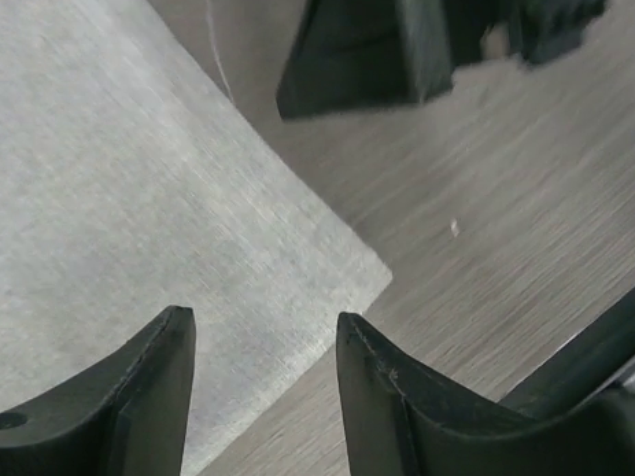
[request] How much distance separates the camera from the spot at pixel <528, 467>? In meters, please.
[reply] 0.047 m
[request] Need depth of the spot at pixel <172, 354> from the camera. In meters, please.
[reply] 0.115 m
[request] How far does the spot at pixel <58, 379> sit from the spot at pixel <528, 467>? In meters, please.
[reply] 0.246 m
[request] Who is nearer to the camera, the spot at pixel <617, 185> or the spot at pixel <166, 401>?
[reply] The spot at pixel <166, 401>
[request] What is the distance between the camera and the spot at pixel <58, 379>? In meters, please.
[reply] 0.243 m
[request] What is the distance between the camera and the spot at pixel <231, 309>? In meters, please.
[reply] 0.269 m
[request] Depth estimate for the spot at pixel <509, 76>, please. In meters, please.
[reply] 0.330 m
